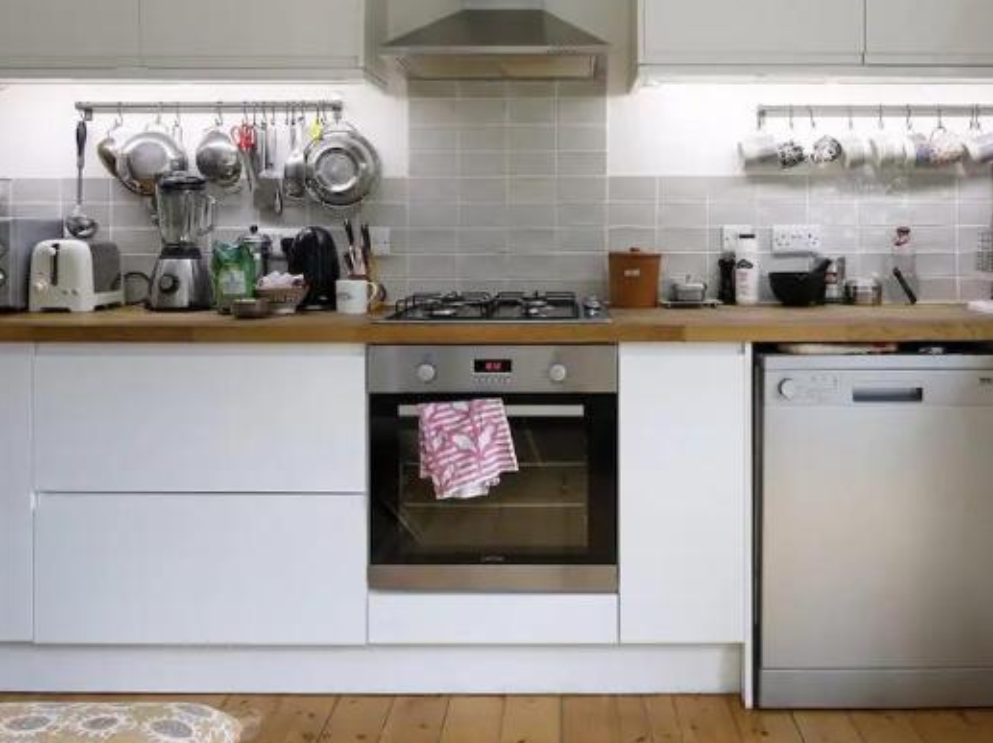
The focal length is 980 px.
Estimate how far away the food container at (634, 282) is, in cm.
292.8
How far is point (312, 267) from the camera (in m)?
2.930
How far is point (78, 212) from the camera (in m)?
3.020
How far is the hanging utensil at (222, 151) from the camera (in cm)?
301.8
